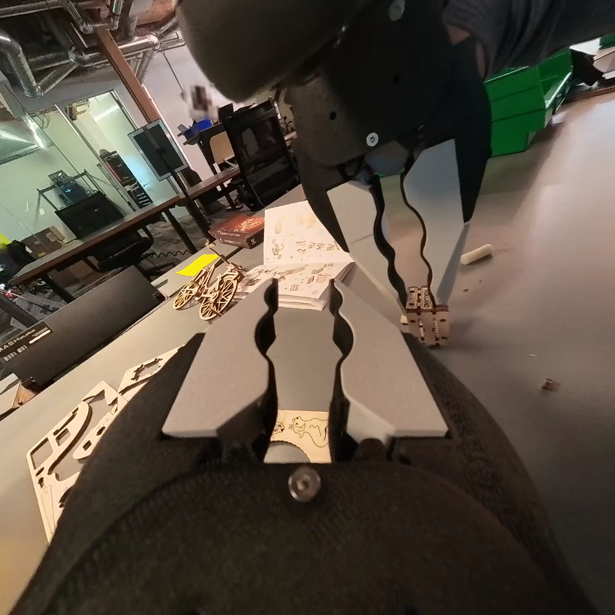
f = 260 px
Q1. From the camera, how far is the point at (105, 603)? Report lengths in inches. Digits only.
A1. 1.5

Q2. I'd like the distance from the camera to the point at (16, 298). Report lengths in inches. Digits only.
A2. 66.3

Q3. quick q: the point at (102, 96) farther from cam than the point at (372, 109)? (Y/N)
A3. Y.

